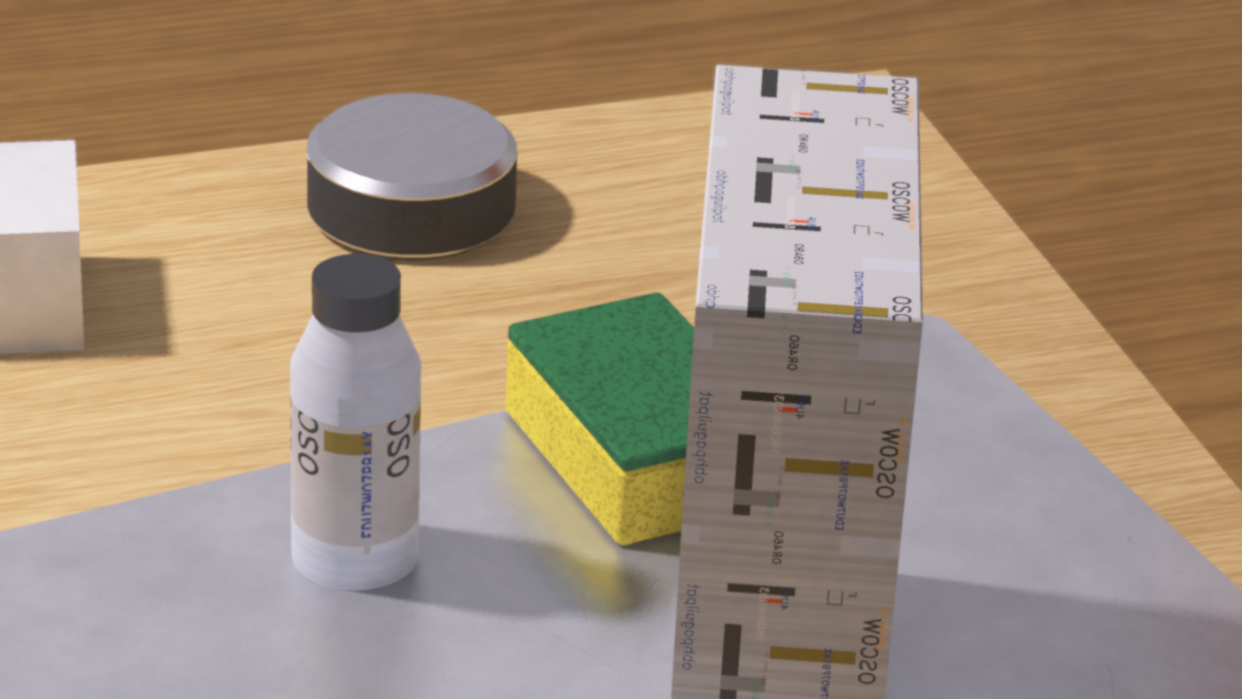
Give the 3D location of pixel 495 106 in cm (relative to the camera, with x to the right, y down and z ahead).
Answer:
(-11.8, -22.9, 339.6)

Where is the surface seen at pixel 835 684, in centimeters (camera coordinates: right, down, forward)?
(6.6, 10.3, 111.2)

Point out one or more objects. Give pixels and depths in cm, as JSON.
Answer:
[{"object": "bottle", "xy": [355, 429], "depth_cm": 121.5}, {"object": "sponge", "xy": [609, 407], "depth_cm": 128.6}]

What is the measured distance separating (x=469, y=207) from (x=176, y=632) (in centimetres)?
27.5

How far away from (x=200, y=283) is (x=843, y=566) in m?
0.417

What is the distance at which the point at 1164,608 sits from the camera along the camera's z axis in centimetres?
126.2

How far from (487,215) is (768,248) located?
385mm

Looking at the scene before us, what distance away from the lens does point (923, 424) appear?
135.6 cm

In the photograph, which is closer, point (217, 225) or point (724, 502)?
point (724, 502)

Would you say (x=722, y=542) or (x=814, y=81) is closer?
(x=722, y=542)

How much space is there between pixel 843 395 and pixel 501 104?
93.01 inches

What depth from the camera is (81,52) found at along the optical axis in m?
3.452

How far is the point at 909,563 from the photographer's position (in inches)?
50.33

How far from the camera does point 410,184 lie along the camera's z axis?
142.6 centimetres

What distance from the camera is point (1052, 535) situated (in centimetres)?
129.7

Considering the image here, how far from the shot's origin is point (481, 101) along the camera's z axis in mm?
3403

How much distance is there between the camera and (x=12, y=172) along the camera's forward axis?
1.385m

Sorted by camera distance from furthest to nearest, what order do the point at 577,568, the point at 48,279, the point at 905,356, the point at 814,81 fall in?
the point at 48,279 → the point at 577,568 → the point at 814,81 → the point at 905,356
